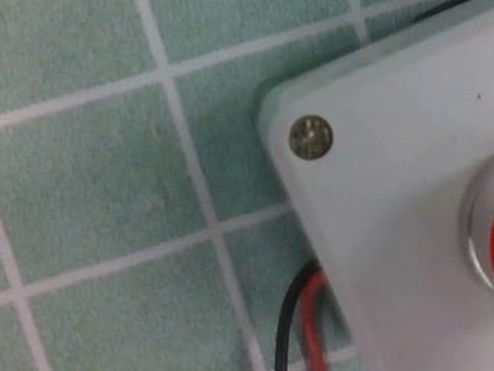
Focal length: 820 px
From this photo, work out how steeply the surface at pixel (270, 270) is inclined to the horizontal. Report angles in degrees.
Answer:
~0 degrees
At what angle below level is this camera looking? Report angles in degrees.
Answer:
~79 degrees
